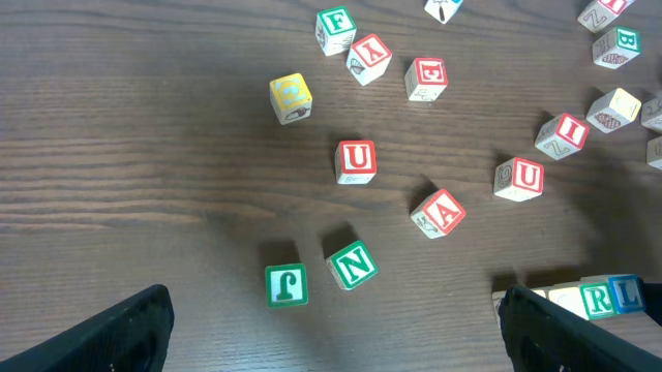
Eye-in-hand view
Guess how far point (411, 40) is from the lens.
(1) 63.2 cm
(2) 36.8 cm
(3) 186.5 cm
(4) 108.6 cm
(2) 36.8 cm
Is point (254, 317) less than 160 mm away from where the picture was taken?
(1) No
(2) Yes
(1) No
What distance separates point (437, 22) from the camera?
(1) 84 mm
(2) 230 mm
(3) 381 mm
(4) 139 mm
(3) 381 mm
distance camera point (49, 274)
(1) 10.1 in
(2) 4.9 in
(1) 10.1 in
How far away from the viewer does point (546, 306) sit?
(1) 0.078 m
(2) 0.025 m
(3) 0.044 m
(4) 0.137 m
(1) 0.078 m
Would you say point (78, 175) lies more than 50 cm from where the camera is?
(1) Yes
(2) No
(2) No
